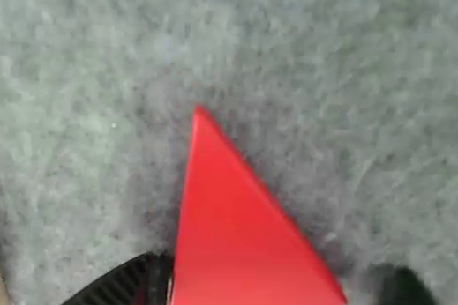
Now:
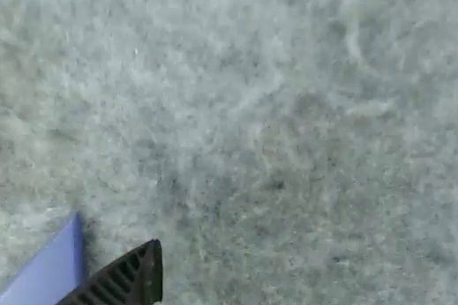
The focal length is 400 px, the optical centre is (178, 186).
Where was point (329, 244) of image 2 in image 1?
out of view
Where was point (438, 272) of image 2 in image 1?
out of view
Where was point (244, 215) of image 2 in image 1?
out of view
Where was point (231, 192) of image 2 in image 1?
out of view
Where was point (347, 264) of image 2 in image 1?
out of view
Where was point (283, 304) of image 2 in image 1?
out of view
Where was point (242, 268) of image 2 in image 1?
out of view
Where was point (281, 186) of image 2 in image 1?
out of view
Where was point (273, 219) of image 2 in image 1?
out of view
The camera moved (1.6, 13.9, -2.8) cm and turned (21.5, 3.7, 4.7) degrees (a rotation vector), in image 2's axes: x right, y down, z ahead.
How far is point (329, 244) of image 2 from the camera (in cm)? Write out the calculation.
In image 1: out of view, so can't triangulate
Depth ≈ 14.2 cm
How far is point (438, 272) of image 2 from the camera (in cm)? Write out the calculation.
In image 1: out of view, so can't triangulate
Depth ≈ 14.5 cm
